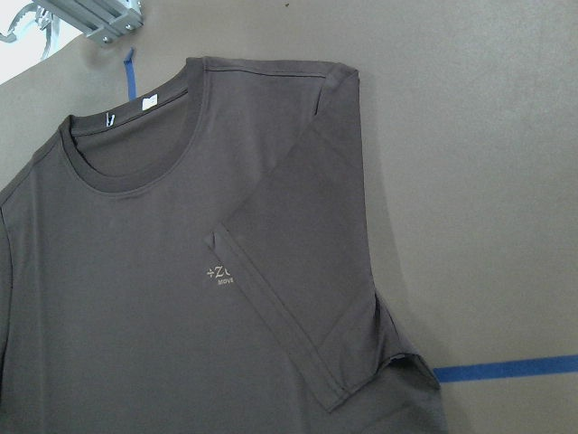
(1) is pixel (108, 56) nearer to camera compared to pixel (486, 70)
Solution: no
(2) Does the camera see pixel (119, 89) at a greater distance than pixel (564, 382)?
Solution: yes
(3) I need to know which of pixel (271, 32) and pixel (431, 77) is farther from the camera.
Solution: pixel (271, 32)
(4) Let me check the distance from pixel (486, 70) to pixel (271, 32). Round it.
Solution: 7 inches
